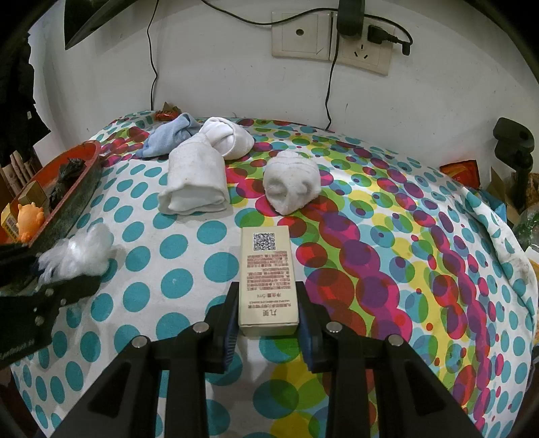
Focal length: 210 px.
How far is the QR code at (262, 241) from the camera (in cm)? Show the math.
Real size ~ 1.3 cm
Endpoints: (253, 242), (275, 241)
Size in the image = sqrt((275 - 253)**2 + (242 - 241)**2) = 22 px
Distance from the camera = focal length * real size / size in the image = 210 * 1.3 / 22 = 12.4 cm
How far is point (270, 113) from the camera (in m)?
0.307
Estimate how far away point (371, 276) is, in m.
0.134
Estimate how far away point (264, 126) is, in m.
0.294
